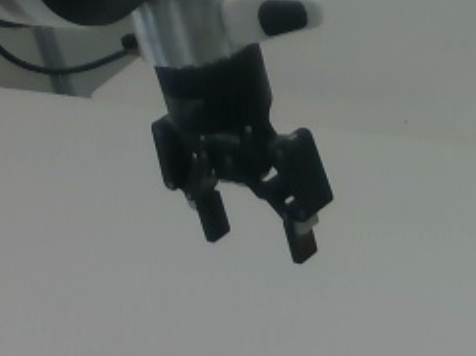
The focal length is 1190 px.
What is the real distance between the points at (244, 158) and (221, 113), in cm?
4.5
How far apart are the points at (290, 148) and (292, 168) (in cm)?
1.4
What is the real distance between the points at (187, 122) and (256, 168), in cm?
6.0
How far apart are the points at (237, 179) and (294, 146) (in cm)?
6.9
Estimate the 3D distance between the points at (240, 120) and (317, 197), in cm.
7.7
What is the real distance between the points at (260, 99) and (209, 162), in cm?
7.0
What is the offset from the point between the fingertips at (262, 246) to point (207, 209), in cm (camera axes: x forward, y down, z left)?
1.0, -2.8, 4.3
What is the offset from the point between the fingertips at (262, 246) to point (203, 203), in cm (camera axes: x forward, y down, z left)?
0.5, -3.3, 4.6
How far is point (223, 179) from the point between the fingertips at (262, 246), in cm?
6.5
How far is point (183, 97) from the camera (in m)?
0.815
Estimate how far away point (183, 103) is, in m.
0.818
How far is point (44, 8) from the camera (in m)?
0.694
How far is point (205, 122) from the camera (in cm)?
82.0
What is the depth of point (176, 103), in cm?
82.1
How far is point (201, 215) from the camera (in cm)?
91.9
